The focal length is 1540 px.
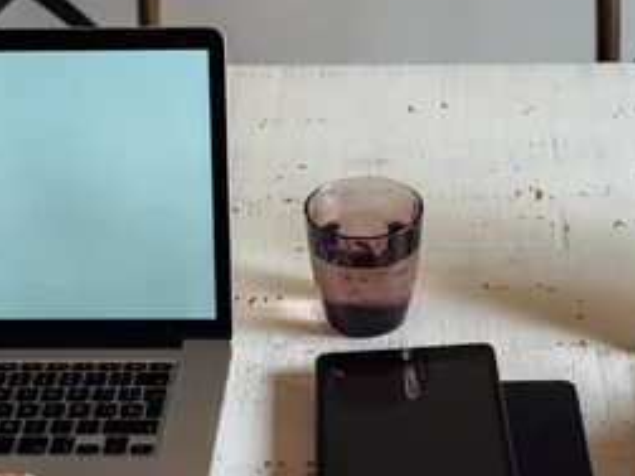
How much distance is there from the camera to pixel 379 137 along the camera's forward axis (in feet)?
4.93

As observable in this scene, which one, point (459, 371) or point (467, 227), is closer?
point (459, 371)

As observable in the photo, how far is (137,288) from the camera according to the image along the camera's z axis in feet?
3.92

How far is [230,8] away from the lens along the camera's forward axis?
263cm

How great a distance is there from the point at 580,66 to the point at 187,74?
1.91ft

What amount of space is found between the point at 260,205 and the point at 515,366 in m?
0.33

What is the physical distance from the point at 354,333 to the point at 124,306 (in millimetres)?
186

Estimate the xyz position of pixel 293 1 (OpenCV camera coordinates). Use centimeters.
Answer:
(-4, -40, 261)

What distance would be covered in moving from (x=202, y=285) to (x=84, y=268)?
93 millimetres

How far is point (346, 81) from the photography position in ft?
5.22

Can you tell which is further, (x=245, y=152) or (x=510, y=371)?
(x=245, y=152)

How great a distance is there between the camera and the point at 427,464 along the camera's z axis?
3.48 feet

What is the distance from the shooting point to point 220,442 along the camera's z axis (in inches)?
44.8

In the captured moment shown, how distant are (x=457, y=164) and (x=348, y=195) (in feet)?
0.64

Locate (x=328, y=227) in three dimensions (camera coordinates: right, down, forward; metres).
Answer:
(0.01, -0.01, 1.27)

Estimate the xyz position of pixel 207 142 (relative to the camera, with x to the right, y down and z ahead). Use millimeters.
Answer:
(-83, -72, 1163)

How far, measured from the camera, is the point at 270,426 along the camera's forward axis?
115 centimetres

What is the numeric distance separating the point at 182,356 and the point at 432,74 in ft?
1.73

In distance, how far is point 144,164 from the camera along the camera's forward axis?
3.85 feet

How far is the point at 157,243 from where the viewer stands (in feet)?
3.89
